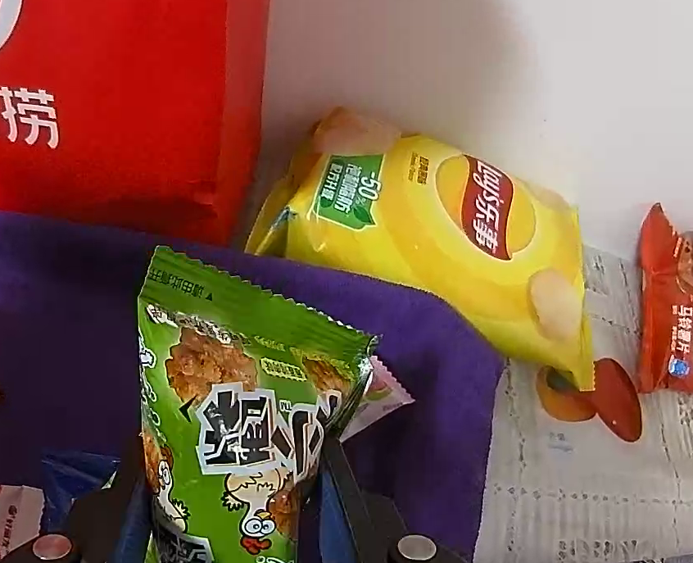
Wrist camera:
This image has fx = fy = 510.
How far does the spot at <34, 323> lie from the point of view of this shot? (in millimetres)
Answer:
194mm
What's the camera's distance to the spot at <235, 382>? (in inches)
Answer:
3.4in
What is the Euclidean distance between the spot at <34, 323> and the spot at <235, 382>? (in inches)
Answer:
6.3in
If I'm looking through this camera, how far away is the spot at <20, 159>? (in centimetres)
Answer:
17.6cm
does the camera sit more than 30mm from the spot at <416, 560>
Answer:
Yep
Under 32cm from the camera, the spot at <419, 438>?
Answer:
Yep
